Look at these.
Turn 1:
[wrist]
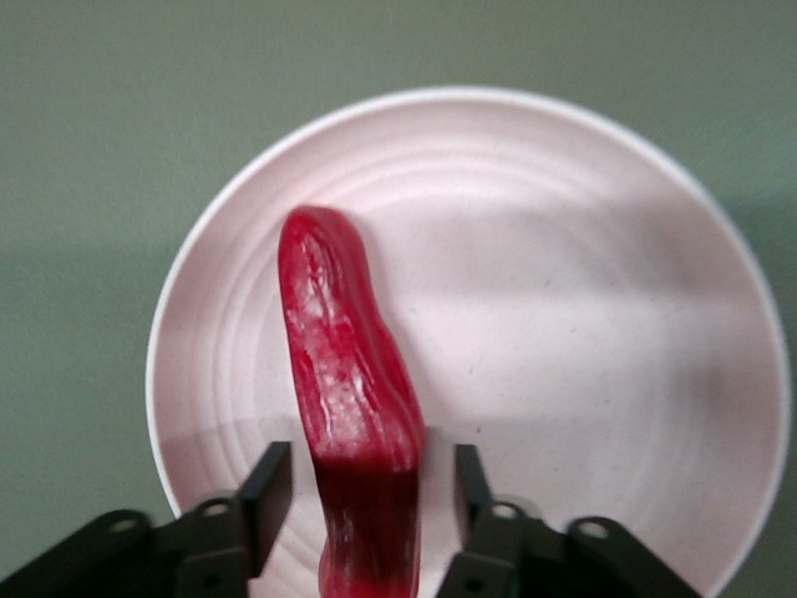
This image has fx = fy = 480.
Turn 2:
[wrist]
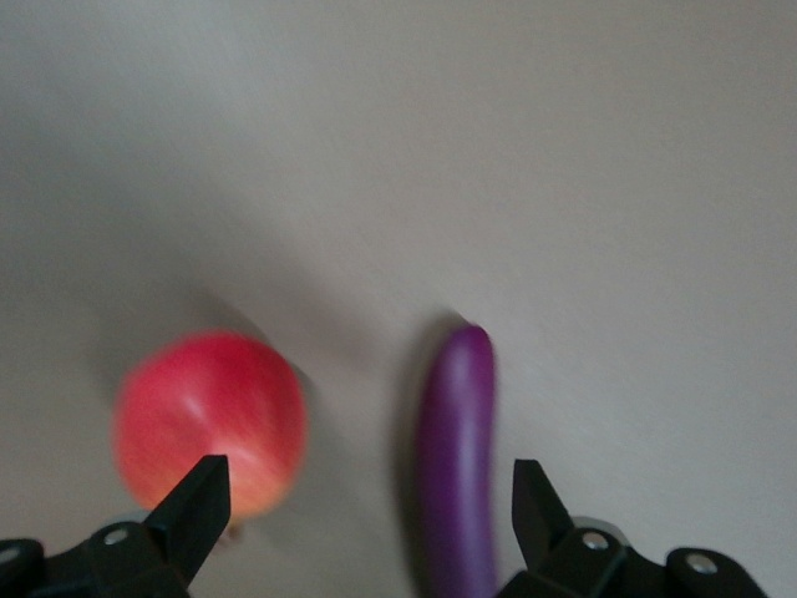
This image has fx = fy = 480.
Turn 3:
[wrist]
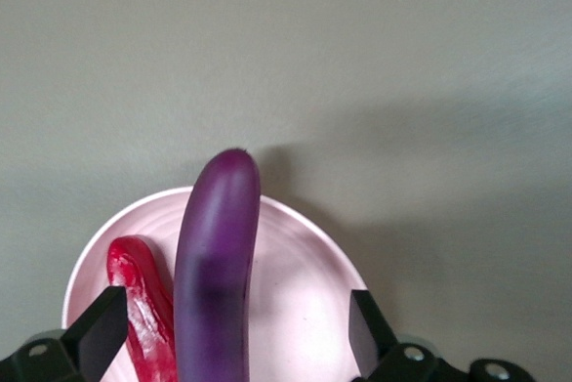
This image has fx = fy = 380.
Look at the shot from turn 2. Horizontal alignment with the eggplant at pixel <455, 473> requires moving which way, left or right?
Right.

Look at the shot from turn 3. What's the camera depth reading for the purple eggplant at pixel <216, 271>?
About 6.7 in.

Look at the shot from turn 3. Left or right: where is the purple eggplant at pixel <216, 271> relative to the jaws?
Left.

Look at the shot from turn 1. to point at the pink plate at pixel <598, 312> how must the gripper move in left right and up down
Right 3.0 in / up 2.4 in.

